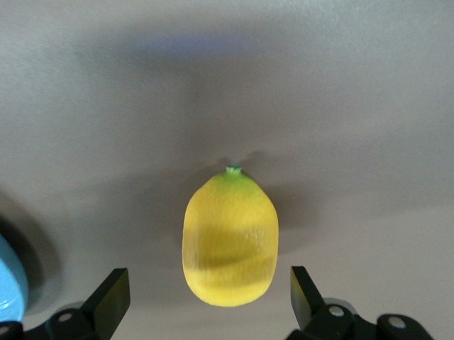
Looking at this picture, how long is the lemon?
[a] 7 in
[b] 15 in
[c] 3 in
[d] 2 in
[c]

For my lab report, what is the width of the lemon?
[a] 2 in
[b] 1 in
[a]

